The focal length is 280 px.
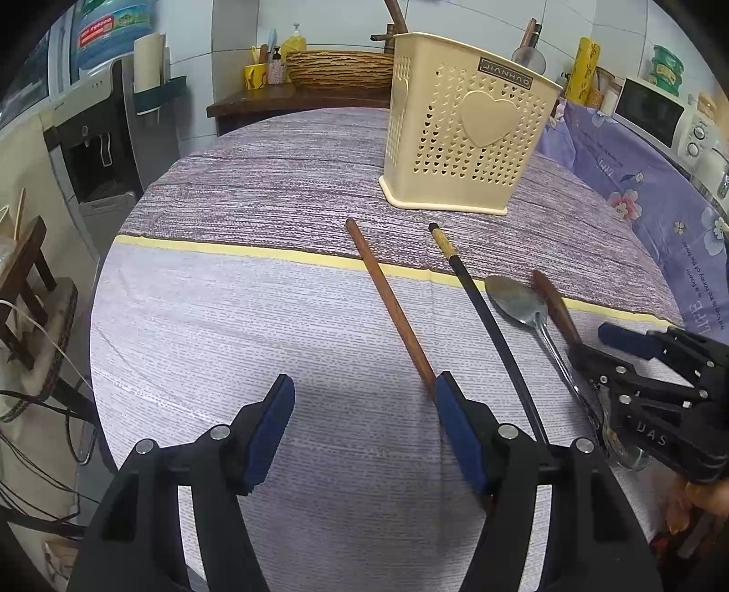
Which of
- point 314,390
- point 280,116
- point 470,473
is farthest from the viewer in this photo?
point 280,116

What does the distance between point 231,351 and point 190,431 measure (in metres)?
0.049

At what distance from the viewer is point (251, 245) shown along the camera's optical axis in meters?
0.190

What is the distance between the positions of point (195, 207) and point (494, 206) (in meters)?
0.294

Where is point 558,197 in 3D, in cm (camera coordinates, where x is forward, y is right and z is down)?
(32.9, 29.6, -16.5)

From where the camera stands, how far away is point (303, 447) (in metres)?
0.113

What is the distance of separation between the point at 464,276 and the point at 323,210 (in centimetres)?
12.5

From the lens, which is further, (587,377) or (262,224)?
(262,224)

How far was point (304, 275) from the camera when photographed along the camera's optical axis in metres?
0.177

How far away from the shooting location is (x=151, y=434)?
0.101 metres

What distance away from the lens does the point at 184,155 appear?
0.726 metres

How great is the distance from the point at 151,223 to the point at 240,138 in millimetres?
218

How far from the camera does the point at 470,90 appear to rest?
15.1cm

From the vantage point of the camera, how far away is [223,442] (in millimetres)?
68

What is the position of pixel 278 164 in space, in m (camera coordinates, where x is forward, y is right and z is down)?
(0.277, -0.098, -0.160)

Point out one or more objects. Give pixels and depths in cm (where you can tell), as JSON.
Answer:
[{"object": "cream perforated utensil holder", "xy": [464, 137], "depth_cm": 18.7}, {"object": "floral purple cloth", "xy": [647, 191]}, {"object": "steel spoon", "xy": [515, 298], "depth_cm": 17.0}, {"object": "basket", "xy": [337, 68], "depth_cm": 55.4}, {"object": "gold band", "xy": [444, 243]}, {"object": "brown-handled spoon", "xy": [556, 305], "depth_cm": 17.0}]

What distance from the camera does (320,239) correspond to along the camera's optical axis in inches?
7.85

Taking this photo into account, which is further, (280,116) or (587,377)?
(280,116)
